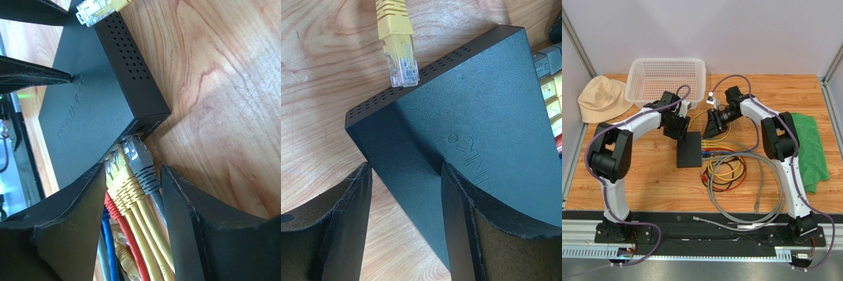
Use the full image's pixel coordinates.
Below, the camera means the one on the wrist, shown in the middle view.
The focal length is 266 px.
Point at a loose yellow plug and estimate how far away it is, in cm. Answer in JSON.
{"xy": [397, 48], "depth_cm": 11.2}
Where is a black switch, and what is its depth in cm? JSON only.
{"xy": [474, 128], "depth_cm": 14.3}
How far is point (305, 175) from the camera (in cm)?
16.6
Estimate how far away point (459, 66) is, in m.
0.127
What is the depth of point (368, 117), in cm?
13.0
